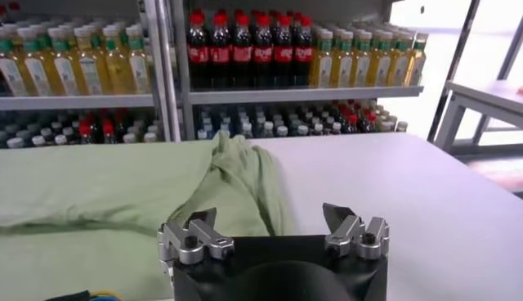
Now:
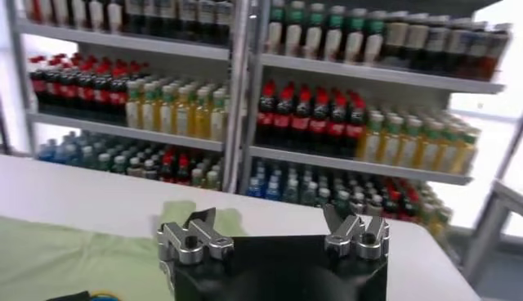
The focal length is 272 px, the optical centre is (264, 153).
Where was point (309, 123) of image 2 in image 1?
[253, 52]
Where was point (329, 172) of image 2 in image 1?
[282, 108]
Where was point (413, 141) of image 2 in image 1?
[365, 57]
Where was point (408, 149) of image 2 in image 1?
[361, 66]
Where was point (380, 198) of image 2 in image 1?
[339, 125]
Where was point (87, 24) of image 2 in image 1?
out of view
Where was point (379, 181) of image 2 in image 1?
[334, 109]
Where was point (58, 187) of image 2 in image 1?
out of view
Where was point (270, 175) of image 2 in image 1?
[220, 124]
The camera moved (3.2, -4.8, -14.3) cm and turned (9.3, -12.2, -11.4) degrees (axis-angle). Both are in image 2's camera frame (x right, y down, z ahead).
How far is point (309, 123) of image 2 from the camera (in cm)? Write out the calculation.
In image 1: (253, 52)
Lens distortion: small
Corrected for the turn = (253, 52) rotated by (-9.3, 12.2, 11.4) degrees = (326, 104)
Shift in y = 104 - 123 = -19 px
Pixels from centre = 104 - 153 = -49 px
Depth = (focal length * move down - pixels from centre * move ahead) / shift = (272 * (-4.8) - (-49) * (-14.3)) / (-19) = (-1305.6 - 700.7) / (-19) = -2006.3 / (-19) = 105.6 cm
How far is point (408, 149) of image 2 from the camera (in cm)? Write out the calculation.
In image 1: (361, 66)
Lens distortion: small
Corrected for the turn = (361, 66) rotated by (-9.3, 12.2, 11.4) degrees = (441, 134)
Shift in x = 441 - 408 = 33 px
Pixels from centre = 441 - 264 = 177 px
Depth = (focal length * move right - pixels from centre * move ahead) / shift = (272 * 3.2 - 177 * (-14.3)) / 33 = (870.4 - (-2531.1)) / 33 = 3401.5 / 33 = 103.1 cm
